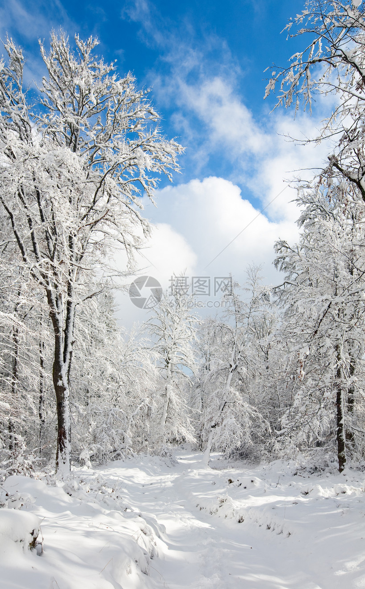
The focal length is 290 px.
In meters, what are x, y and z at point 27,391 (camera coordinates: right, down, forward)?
(-5.72, 3.59, 10.68)

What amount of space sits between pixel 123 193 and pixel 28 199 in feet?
8.45

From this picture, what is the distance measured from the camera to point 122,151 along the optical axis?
25.0 ft

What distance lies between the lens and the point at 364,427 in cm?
1021

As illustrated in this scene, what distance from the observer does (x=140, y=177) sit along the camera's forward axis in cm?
846

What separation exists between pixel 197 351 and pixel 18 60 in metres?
15.2

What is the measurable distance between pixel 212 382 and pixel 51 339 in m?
8.94

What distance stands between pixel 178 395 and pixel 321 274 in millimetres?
11835

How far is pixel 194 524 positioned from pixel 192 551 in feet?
5.55

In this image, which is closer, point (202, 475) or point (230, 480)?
point (230, 480)

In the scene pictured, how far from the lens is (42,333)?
9626mm

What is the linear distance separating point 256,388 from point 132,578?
14.4m

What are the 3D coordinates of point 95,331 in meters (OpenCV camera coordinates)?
(-3.09, 1.30, 10.35)

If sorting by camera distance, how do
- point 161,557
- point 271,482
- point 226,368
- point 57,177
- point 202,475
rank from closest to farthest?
point 161,557 < point 57,177 < point 271,482 < point 202,475 < point 226,368

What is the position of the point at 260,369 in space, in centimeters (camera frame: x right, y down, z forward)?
(421, 400, 1561)

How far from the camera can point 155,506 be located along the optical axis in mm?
7549

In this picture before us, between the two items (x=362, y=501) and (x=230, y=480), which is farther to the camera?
(x=230, y=480)

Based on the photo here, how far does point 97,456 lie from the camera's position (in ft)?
43.8

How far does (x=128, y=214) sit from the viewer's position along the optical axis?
880 centimetres

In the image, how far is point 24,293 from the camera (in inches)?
257

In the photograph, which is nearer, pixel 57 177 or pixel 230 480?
pixel 57 177

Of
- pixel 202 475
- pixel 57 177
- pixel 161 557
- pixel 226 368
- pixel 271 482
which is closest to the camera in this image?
pixel 161 557

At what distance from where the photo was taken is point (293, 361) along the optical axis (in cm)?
766
